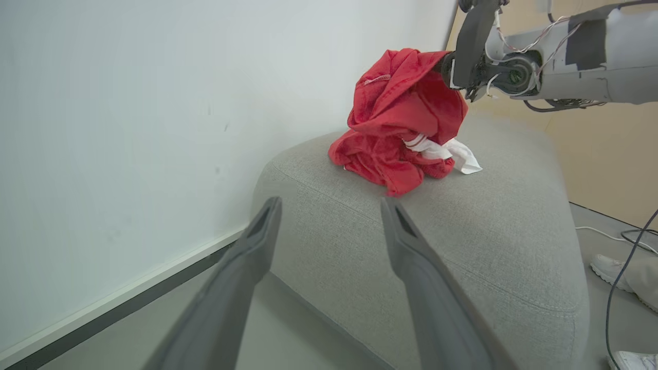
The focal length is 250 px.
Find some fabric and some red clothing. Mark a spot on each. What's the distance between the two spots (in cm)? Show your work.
Fabric: at (492, 216), depth: about 36.4 cm
Red clothing: at (407, 106), depth: about 33.7 cm
Offset in the image plane: about 20.4 cm
Depth offset = 36.4 - 33.7 = 2.7 cm
Straight-line distance = sqrt(offset in the image plane^2 + depth offset^2) = sqrt(20.4^2 + 2.7^2) = 20.6 cm
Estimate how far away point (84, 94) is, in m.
0.314
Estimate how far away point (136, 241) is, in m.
0.450
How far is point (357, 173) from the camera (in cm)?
41.8
